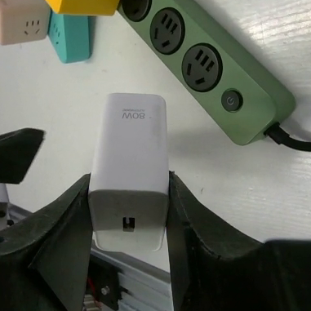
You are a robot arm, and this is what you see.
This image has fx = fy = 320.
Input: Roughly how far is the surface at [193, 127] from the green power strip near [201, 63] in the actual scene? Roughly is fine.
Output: The segment joining the surface at [193, 127] and the green power strip near [201, 63] has a length of 3 inches.
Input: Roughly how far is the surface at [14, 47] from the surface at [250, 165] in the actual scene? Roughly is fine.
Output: The segment joining the surface at [14, 47] and the surface at [250, 165] has a length of 18 inches.
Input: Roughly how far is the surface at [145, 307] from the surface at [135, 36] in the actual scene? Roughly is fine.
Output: The segment joining the surface at [145, 307] and the surface at [135, 36] has a length of 13 inches.
